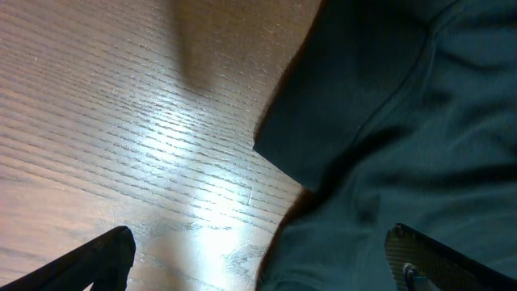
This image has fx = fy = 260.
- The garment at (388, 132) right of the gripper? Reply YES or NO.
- YES.
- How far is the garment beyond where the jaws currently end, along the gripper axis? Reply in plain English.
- 0.101 m.
